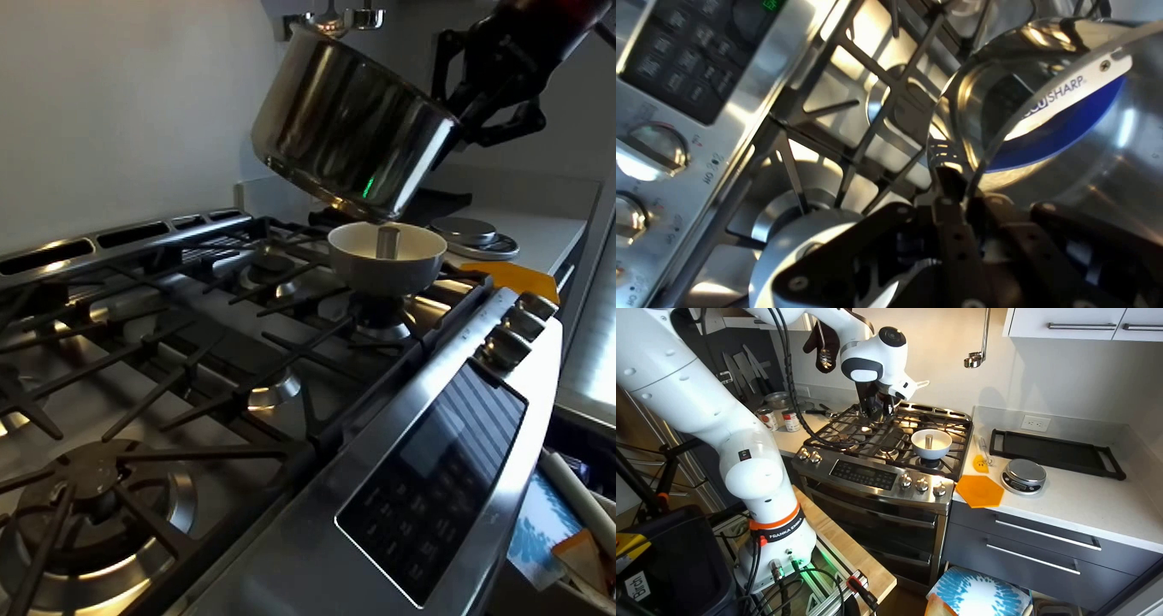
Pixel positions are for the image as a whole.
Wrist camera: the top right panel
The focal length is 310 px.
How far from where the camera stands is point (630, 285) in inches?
12.10

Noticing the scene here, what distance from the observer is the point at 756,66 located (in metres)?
0.310

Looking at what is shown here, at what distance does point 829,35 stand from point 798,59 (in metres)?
0.042

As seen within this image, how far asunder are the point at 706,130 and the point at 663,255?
133 mm

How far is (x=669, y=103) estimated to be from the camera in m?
0.293

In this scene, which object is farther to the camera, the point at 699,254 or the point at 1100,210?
the point at 699,254

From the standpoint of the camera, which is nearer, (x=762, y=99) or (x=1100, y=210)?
(x=1100, y=210)

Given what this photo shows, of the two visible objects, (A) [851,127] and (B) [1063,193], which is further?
(A) [851,127]

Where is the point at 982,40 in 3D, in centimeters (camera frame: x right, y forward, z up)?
(14.0, 48.3, 17.6)

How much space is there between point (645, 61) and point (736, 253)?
22.6 centimetres

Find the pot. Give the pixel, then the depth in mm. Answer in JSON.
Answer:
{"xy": [1069, 193], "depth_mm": 227}

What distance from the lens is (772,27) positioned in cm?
31.0

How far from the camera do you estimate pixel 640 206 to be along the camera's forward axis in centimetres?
29.8

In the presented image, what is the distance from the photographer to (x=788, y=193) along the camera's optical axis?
0.438 m

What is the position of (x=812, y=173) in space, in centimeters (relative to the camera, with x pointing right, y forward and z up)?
(-10.9, 43.0, -2.5)

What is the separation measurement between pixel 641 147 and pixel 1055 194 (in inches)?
13.24

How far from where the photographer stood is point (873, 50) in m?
0.382

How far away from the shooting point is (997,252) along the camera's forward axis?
10.5 cm
